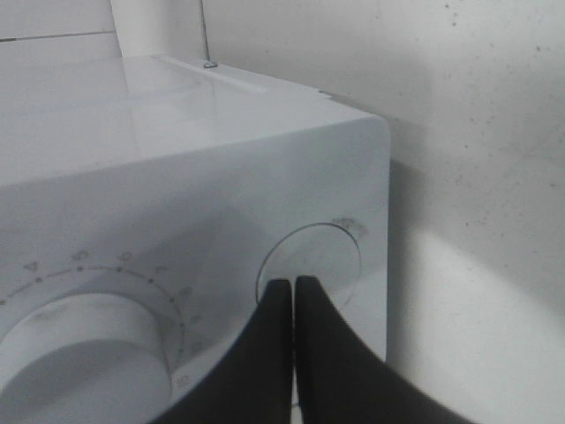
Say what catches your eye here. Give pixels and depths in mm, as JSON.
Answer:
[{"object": "round button", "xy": [322, 256], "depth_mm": 129}, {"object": "dial knob", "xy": [84, 358], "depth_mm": 91}]

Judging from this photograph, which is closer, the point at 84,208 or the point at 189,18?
the point at 84,208

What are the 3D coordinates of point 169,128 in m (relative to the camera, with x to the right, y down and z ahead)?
(-0.032, -0.019, 0.125)

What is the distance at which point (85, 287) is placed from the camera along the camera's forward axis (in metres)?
0.101

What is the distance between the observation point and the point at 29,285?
0.095 meters

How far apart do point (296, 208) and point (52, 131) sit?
0.071 meters

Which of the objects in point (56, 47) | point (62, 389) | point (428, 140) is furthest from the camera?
point (56, 47)

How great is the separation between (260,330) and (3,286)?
5.5 centimetres

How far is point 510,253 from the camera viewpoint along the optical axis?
0.117 m

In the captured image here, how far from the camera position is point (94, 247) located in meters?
0.099

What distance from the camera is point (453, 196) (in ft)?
0.432

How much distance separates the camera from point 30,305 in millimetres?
97

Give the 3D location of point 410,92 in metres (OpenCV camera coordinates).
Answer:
(0.040, -0.033, 0.141)

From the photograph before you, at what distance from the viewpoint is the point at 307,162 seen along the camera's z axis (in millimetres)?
118

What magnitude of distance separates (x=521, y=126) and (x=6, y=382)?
12.5 cm

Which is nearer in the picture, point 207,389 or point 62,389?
point 207,389

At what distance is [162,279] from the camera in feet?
0.357
